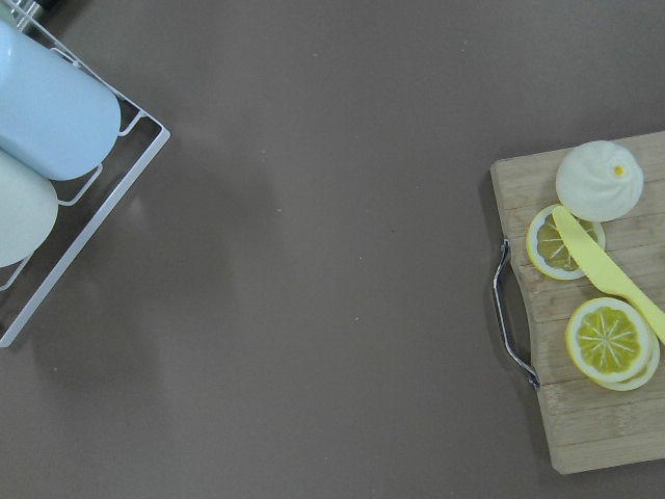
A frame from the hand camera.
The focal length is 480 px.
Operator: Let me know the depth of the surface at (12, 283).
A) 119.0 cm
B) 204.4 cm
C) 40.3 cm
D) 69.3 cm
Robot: C) 40.3 cm
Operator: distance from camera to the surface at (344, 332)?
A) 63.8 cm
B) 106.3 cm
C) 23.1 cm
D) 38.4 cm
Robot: D) 38.4 cm
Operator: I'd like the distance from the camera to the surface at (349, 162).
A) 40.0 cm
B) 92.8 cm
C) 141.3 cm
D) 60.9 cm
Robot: A) 40.0 cm
